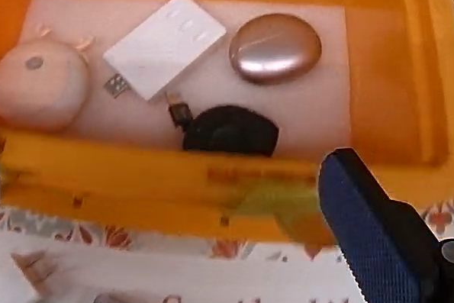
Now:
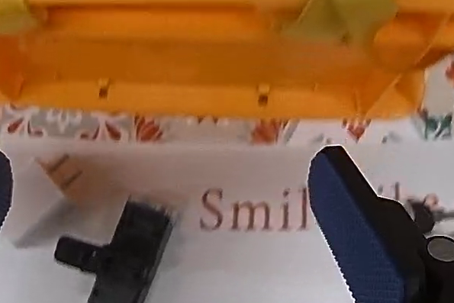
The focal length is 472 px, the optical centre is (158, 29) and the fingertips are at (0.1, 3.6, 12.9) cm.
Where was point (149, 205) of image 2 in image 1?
out of view
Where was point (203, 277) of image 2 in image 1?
out of view
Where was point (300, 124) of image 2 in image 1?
[258, 243]
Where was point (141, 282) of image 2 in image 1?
out of view
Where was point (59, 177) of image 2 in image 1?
[32, 274]
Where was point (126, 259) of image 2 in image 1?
out of view
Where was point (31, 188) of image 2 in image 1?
[7, 282]
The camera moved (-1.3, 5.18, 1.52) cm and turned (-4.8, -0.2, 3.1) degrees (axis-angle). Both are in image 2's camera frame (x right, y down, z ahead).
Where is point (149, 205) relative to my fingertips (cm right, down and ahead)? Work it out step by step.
In image 1: out of view, so can't triangulate
Estimated depth ≈ 24.4 cm
Right of the camera ≈ -0.5 cm
Down from the camera ≈ 9.6 cm
From the fingertips = (right, down, depth) - fingertips = (-0.5, 9.6, 24.4) - (0.1, 3.6, 12.9) = (-0.6, 6.0, 11.5) cm
Would the fingertips close on that exact spot? no
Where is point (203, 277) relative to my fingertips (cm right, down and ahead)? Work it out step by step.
In image 1: out of view, so can't triangulate
Estimated depth ≈ 24.1 cm
Right of the camera ≈ 2.5 cm
Down from the camera ≈ 14.1 cm
From the fingertips = (right, down, depth) - fingertips = (2.5, 14.1, 24.1) - (0.1, 3.6, 12.9) = (2.4, 10.5, 11.2) cm
Would the fingertips close on that exact spot? no
